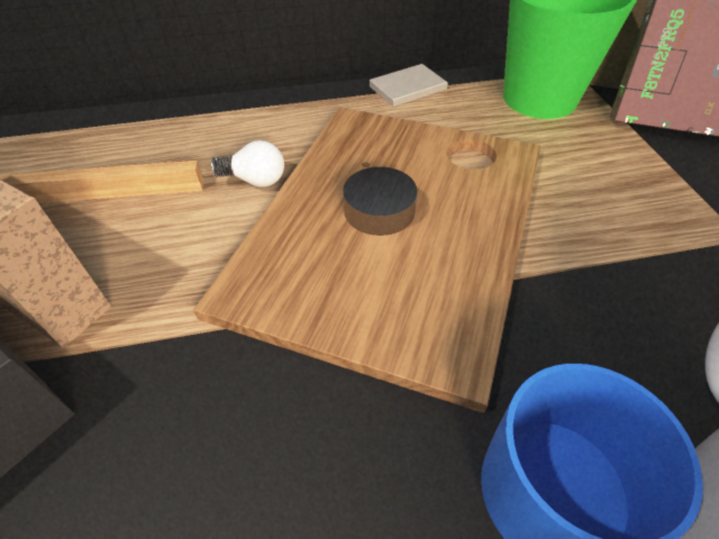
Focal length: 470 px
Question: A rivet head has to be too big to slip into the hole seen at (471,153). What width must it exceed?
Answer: 0.036 m

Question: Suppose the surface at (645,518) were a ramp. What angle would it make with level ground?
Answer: 89°

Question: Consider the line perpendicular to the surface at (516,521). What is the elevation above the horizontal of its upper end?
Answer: 1°

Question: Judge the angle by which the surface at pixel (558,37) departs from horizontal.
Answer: 81°

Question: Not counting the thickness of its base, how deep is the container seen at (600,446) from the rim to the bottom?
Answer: 0.050 m

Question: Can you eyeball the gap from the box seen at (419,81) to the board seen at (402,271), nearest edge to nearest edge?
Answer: 0.027 m

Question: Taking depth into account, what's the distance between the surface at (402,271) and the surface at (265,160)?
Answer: 0.120 m

